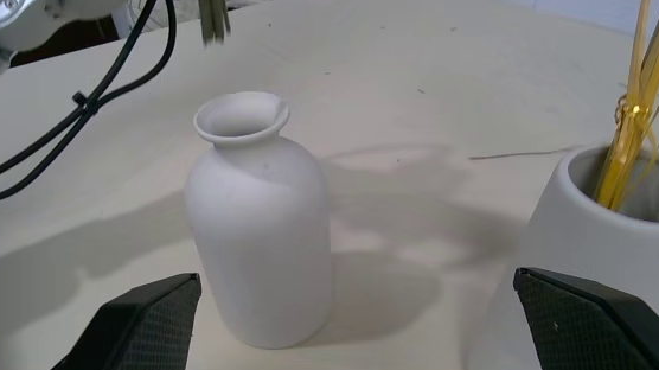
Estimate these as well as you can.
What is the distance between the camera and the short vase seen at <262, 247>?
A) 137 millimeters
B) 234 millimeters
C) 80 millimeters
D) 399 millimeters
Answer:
B) 234 millimeters
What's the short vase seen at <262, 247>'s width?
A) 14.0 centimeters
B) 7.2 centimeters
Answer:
B) 7.2 centimeters
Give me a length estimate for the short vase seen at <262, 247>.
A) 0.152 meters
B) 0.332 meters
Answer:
A) 0.152 meters
